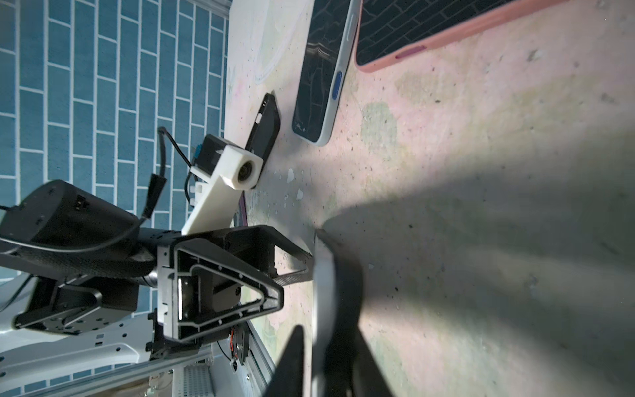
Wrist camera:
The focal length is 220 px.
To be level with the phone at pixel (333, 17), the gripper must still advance 18.4 cm.
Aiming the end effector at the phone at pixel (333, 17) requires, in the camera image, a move up.
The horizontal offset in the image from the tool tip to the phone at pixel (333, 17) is 1.3 cm to the right.
